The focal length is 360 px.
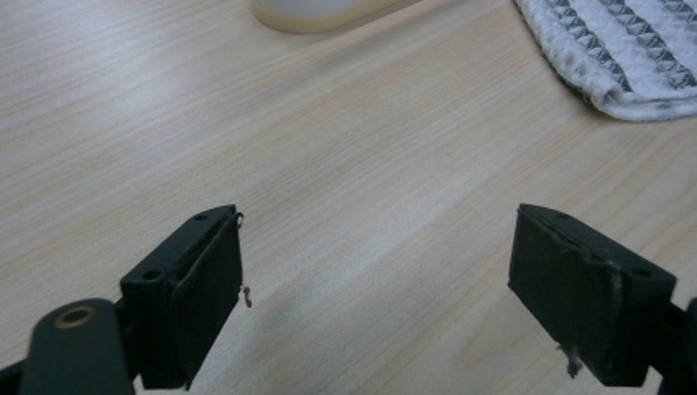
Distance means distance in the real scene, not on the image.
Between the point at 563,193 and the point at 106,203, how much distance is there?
0.176 metres

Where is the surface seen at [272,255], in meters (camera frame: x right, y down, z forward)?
(-0.026, 0.021, 0.123)

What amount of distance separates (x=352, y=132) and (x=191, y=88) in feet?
0.262

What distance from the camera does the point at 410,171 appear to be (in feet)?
0.470

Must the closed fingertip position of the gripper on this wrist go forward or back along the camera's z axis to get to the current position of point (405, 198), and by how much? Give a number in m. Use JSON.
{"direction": "forward", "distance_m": 0.024}

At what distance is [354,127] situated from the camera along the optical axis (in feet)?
0.509

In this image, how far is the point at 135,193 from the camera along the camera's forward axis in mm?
135

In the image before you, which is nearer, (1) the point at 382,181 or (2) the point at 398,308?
(2) the point at 398,308

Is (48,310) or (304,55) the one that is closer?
(48,310)

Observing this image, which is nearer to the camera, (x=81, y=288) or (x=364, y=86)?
(x=81, y=288)

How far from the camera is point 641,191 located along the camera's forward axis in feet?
0.460

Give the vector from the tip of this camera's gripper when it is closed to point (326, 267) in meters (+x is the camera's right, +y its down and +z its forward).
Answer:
(-0.018, 0.018, 0.009)

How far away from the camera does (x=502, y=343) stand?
0.110 metres

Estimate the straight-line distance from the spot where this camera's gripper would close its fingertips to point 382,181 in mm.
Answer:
31

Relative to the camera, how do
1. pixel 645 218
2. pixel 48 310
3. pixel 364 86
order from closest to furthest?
pixel 48 310 → pixel 645 218 → pixel 364 86

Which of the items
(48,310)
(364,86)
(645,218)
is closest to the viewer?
(48,310)

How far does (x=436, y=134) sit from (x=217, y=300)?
0.112 metres

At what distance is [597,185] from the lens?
5.58 inches

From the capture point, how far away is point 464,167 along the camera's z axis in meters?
0.145

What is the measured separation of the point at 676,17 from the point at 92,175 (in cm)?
30.4

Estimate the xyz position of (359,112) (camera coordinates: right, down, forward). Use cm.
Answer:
(0.6, -3.7, 16.0)

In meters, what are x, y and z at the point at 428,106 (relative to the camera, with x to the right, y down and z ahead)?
(0.037, -0.041, 0.163)

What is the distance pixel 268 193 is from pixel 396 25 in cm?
12.3

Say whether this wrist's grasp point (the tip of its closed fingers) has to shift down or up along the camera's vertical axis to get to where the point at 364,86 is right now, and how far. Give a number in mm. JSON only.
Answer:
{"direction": "up", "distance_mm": 59}

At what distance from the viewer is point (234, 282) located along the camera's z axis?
0.312 ft

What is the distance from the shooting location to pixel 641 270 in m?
0.062

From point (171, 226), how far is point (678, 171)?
202mm
